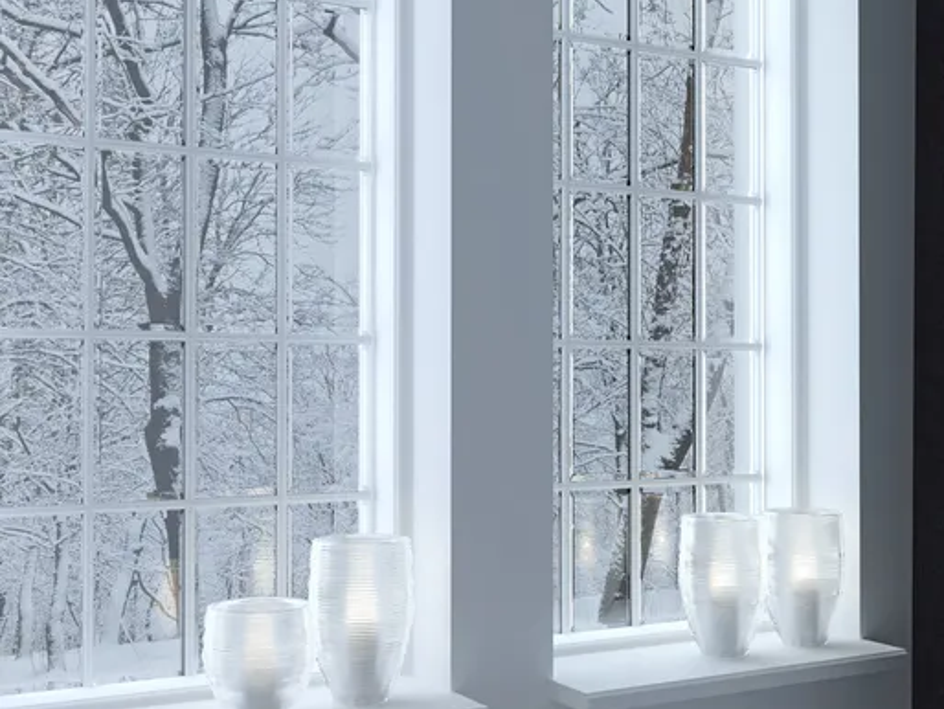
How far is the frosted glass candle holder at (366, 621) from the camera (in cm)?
209.3
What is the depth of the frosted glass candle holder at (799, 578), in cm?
260.0
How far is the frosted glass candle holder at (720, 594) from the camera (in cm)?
250.0
